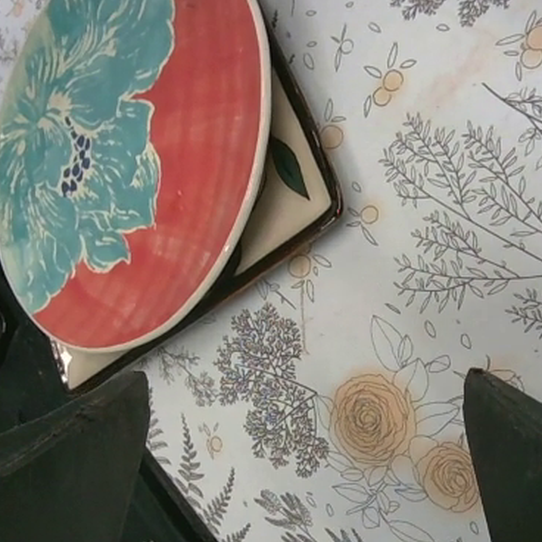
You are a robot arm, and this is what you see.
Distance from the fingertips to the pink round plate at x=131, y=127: 22 centimeters.
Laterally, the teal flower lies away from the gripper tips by 14 centimeters to the left.
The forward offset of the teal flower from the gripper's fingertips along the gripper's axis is 20 centimeters.
